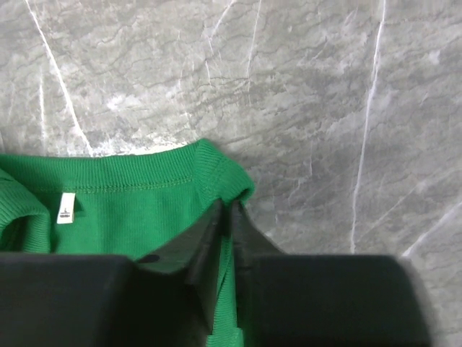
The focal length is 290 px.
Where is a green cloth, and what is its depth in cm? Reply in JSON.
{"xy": [137, 202], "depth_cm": 17.6}
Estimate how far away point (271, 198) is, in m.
0.181
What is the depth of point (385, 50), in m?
0.171
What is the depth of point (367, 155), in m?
0.179
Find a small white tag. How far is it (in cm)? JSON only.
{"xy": [66, 207], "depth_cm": 16.9}
